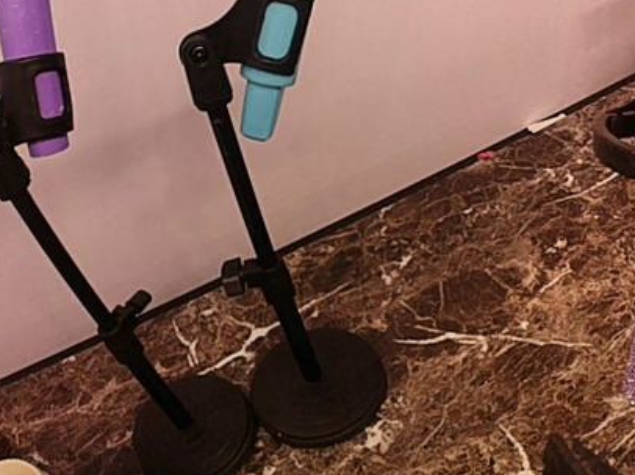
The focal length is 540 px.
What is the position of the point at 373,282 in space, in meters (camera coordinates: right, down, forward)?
(0.054, 0.044, 0.524)

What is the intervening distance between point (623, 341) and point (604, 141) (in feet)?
1.003

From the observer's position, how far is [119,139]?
46.9 cm

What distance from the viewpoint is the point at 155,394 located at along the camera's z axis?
0.383 m

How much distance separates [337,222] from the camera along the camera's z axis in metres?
0.621

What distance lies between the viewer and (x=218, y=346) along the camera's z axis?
50.6cm

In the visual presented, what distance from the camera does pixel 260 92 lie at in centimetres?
28.1

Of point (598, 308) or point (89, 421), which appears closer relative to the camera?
point (598, 308)

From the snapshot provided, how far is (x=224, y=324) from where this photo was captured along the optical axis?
528 mm

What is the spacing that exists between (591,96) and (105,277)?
685 mm

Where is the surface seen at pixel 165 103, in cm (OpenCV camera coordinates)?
(-14.0, -12.1, 46.8)

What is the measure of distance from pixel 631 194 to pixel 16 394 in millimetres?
705

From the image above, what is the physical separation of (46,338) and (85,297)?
0.965ft

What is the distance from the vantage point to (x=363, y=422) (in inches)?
15.76

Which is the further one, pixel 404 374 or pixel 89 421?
pixel 89 421

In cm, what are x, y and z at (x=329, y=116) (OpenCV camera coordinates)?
(1.2, -12.5, 54.7)

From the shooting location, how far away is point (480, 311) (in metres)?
0.463

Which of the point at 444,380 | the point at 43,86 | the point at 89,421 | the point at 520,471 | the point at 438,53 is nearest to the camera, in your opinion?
the point at 43,86

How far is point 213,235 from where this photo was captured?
0.568 meters

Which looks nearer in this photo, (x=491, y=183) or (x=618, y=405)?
(x=618, y=405)

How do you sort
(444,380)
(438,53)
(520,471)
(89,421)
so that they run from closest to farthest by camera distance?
1. (520,471)
2. (444,380)
3. (89,421)
4. (438,53)

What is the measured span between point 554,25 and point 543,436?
505 mm

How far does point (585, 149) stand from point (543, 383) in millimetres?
336
